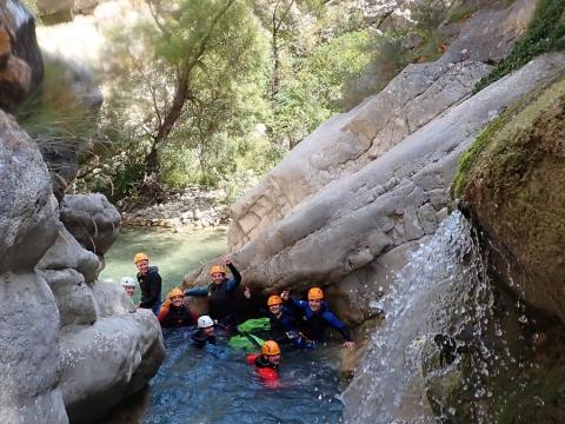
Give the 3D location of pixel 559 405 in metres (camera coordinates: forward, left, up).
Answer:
(3.22, -1.45, -1.02)

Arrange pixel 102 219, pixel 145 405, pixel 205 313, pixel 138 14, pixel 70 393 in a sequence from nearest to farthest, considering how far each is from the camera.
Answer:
pixel 70 393 → pixel 145 405 → pixel 102 219 → pixel 205 313 → pixel 138 14

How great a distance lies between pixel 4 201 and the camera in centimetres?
381

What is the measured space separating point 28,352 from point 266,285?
5688mm

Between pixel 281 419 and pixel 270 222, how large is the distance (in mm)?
5567

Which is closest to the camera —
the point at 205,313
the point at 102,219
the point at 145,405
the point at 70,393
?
the point at 70,393

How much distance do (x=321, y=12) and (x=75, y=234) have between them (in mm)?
20770

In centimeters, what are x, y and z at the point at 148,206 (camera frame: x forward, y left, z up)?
(2204, 509, 20)

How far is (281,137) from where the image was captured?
23.6 metres

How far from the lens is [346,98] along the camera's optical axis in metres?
14.3

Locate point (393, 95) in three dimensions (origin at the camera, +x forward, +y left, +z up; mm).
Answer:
(11259, -2081, 2184)

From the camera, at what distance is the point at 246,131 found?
841 inches

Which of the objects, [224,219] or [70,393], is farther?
[224,219]

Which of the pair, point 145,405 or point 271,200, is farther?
point 271,200

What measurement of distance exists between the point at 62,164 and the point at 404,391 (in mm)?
4551

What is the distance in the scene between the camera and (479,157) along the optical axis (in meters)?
3.71

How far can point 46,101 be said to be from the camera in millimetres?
5214

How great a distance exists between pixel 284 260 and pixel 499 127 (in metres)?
5.61

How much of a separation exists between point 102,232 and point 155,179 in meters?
14.3

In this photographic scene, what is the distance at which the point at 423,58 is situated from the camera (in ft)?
43.0

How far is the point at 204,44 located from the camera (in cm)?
1934

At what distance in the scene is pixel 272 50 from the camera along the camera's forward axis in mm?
25688

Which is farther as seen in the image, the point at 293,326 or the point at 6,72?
the point at 293,326
